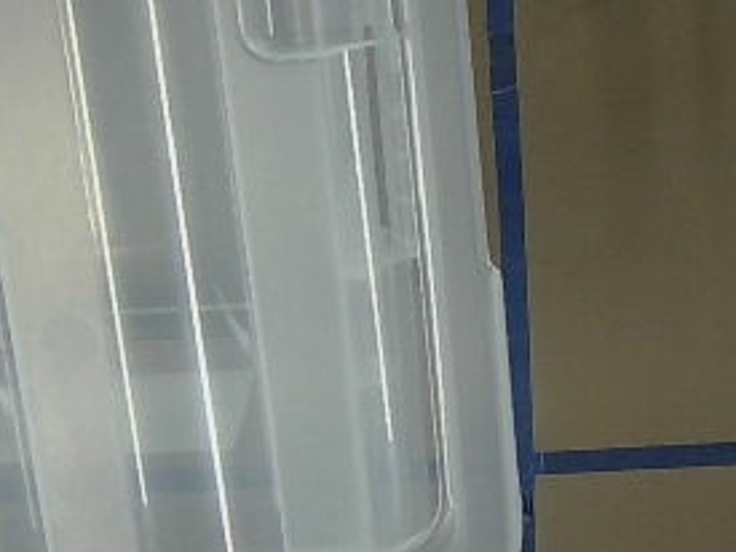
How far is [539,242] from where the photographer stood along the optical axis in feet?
1.602

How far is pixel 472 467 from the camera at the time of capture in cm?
32.5

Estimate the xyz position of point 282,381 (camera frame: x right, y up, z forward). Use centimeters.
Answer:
(-2.3, -2.9, 35.1)

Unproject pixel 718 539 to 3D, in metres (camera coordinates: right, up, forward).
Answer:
(0.146, -0.110, 0.521)

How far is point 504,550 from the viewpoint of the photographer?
323 mm

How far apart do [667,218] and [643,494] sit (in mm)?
118

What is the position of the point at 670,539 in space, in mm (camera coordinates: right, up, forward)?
(126, -110, 523)

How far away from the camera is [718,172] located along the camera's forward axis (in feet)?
1.551

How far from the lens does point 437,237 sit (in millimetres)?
311

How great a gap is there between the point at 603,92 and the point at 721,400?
0.136 m

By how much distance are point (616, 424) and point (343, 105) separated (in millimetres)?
241

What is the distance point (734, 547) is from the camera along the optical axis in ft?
1.710

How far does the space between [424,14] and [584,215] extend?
206 mm

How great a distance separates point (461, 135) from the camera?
0.998 ft

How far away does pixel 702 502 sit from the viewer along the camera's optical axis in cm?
51.6

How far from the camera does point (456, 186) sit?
307 millimetres

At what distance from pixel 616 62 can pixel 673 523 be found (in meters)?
0.195
